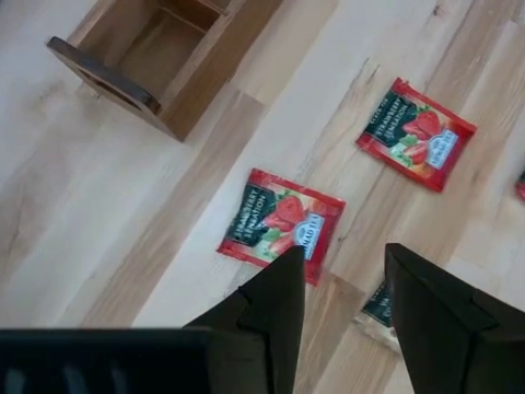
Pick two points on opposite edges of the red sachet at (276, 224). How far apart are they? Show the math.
Real size ~ 6.9 cm
Opposite edges: (238, 210), (328, 244)
Apparent size = sqrt((328 - 238)**2 + (244 - 210)**2) = 96 px
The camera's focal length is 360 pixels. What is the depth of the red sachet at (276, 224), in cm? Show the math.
Distance from the camera = focal length * real size / apparent size = 360 * 6.9 / 96 = 25.9 cm
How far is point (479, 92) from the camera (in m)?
0.288
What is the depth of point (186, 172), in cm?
26.0
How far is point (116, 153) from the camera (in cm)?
25.9
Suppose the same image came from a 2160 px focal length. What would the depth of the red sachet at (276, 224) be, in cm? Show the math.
Distance from the camera = focal length * real size / apparent size = 2160 * 6.9 / 96 = 155.2 cm
